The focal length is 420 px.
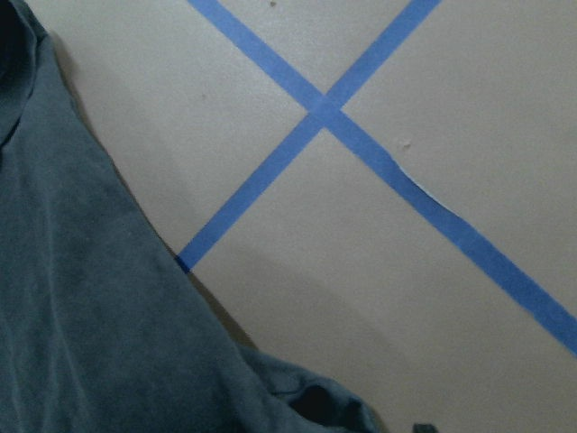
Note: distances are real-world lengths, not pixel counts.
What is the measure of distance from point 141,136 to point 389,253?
5.41 inches

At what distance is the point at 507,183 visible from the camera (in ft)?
0.53

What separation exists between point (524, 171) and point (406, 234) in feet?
0.17

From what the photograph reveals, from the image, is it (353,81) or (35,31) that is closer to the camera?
(353,81)

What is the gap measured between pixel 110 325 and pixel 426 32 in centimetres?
18.5

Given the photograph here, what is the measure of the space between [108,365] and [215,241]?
6.8cm

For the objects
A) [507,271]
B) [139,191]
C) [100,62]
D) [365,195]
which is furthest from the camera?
[100,62]

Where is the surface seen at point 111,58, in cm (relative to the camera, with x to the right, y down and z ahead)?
(-9.8, -8.7, 23.0)

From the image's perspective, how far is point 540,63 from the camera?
16.3 cm

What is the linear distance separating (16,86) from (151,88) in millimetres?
81

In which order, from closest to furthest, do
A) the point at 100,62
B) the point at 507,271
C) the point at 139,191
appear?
the point at 507,271 → the point at 139,191 → the point at 100,62

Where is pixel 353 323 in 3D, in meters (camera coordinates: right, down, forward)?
(0.026, 0.044, 0.170)

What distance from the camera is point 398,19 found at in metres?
0.18

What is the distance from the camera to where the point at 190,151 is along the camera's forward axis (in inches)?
8.09

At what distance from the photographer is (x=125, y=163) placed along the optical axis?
0.709 feet

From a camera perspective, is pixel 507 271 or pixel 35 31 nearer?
pixel 507 271

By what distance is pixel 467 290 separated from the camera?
160mm

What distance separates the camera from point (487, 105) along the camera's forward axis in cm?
16.7

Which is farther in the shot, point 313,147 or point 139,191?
point 139,191

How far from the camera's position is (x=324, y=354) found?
17.2cm

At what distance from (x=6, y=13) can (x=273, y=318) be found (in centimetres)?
22.6

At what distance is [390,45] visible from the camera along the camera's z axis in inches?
7.18

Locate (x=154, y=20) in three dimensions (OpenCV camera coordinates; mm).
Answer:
(-73, -105, 224)
